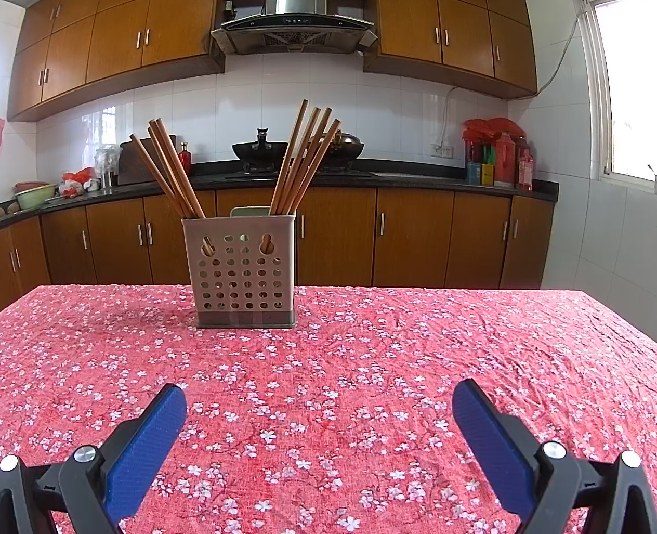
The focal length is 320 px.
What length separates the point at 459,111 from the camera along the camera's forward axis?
1.94 metres

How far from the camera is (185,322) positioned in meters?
0.40

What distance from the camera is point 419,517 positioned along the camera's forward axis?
0.509ft

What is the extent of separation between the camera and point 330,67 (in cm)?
178.8

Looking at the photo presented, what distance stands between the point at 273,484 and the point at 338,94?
209.1 cm

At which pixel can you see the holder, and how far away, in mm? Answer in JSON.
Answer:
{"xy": [243, 274], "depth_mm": 373}

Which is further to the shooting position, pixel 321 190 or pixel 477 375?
pixel 321 190

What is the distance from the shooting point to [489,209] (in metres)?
1.57

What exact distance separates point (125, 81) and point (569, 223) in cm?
282.2

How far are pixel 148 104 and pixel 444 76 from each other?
6.320 ft

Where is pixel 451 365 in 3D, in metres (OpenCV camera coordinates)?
(0.138, 0.107, 0.327)

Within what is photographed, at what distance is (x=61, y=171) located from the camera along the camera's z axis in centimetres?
172.1

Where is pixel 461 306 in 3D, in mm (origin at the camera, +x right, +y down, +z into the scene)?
(212, 60, 479)

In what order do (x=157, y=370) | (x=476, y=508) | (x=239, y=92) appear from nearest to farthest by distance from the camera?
(x=476, y=508) < (x=157, y=370) < (x=239, y=92)

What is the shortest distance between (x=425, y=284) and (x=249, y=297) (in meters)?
1.43

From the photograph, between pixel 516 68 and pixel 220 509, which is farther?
pixel 516 68

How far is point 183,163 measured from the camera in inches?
70.08

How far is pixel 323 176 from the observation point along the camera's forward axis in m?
1.49
